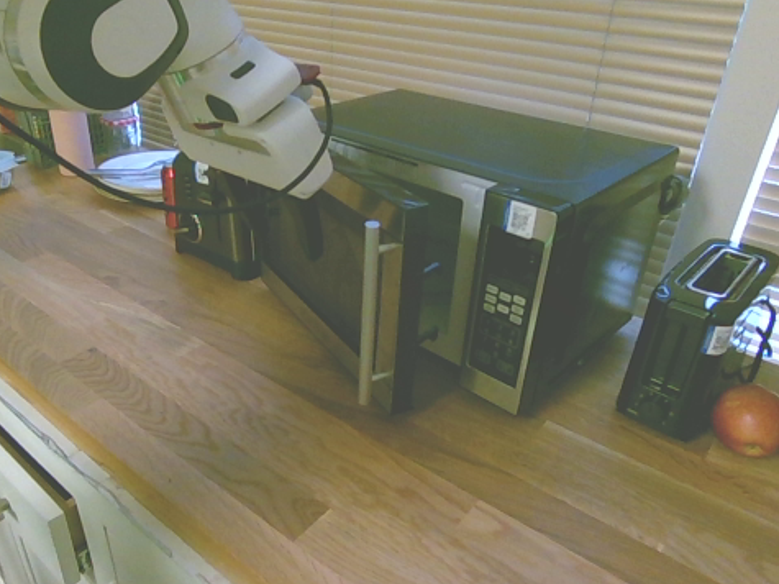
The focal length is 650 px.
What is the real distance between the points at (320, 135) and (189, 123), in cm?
15.7
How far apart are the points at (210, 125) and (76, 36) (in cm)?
15.6
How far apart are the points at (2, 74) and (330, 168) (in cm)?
25.3
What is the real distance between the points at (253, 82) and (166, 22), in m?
0.08
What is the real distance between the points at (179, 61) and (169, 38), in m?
0.05
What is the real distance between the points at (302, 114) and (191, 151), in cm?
18.1
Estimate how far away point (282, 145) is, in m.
0.50
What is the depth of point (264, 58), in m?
0.51
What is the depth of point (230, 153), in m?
0.58
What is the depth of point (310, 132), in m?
0.51
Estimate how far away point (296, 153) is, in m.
0.51
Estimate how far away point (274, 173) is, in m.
0.55
